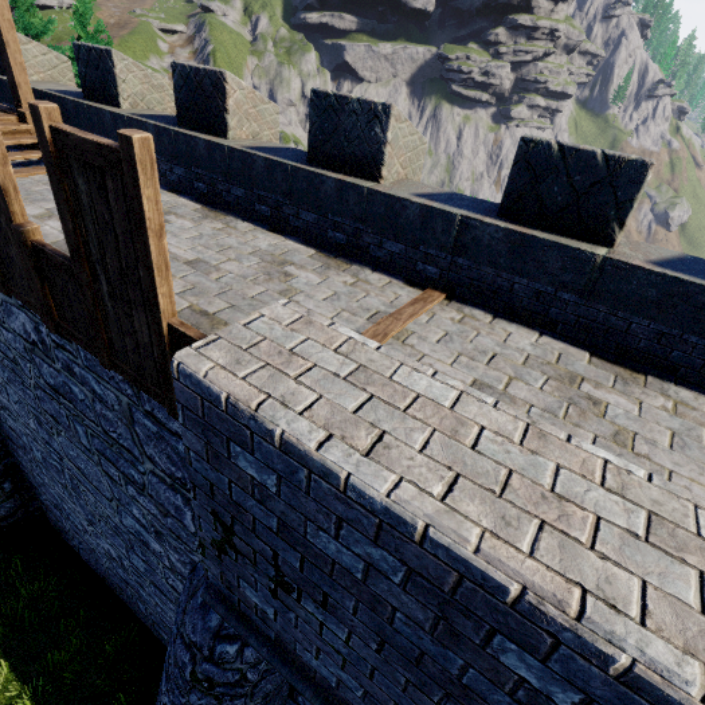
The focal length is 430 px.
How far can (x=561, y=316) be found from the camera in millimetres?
5053

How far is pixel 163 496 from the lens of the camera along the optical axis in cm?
501

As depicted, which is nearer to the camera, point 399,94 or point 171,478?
point 171,478

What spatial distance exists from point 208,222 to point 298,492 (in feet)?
19.0

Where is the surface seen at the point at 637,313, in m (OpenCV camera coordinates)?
(3.05, -0.42, 4.60)

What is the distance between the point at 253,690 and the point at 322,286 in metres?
4.81

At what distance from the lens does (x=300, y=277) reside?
5610mm

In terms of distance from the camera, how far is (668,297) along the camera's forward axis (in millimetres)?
4385

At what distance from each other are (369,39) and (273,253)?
8748 cm

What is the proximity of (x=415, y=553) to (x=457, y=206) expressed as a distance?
4595mm

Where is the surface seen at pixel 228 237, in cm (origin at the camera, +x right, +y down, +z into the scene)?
(-186, -174, 643)

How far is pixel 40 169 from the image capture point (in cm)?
788

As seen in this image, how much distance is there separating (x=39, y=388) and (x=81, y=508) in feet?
10.2

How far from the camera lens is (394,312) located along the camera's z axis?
199 inches

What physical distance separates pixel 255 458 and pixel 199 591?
3694 mm

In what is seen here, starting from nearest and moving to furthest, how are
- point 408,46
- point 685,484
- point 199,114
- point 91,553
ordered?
point 685,484 < point 199,114 < point 91,553 < point 408,46

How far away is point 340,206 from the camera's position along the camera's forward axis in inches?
239

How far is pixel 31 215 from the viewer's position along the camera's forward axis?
20.7ft

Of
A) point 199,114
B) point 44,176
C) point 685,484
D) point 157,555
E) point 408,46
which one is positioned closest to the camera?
point 685,484

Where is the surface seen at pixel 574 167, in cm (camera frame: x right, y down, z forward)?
(237, -199, 458)

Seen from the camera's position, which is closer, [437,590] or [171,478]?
[437,590]

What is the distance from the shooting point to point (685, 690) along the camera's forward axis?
1.38 metres

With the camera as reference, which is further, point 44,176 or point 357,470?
point 44,176
